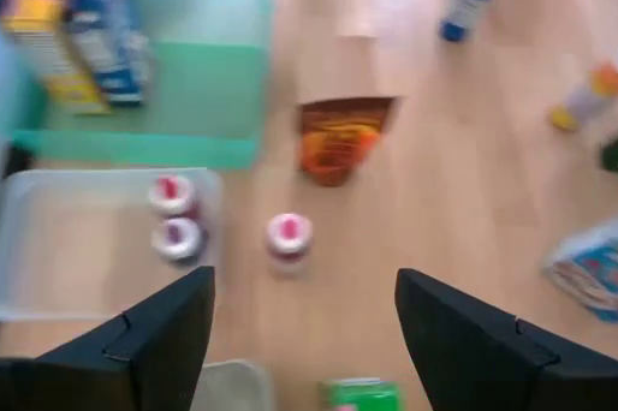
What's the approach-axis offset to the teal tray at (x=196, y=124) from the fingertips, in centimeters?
The along-axis distance from the fingertips to the teal tray at (x=196, y=124) works out to 33.9 centimeters.
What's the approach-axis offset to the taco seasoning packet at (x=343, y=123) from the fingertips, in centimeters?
The along-axis distance from the fingertips to the taco seasoning packet at (x=343, y=123) works out to 22.5 centimeters.
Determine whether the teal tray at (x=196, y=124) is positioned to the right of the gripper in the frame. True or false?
False
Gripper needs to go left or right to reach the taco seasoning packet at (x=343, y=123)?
Measured against the claw, the taco seasoning packet at (x=343, y=123) lies right.
